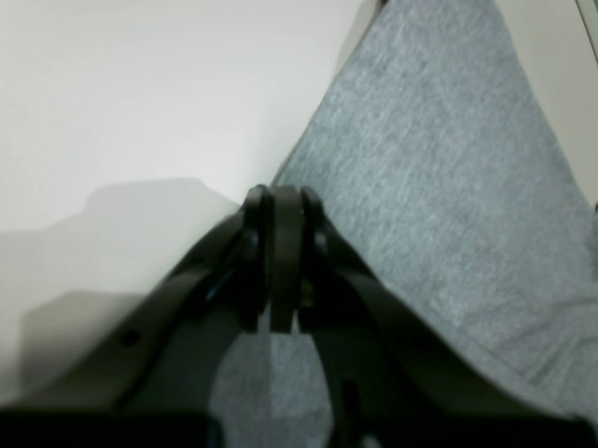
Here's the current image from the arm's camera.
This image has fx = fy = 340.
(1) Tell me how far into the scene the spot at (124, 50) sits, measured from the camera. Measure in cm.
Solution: 12.4 centimeters or so.
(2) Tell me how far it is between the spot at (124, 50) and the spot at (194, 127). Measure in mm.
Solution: ~37 millimeters
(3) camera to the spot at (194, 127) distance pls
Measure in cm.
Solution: About 14.0 centimeters.
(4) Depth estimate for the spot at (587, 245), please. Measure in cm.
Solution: 41.6 centimeters or so.
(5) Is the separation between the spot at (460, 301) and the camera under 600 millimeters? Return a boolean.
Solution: True
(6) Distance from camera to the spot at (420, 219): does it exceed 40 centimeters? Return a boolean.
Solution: False
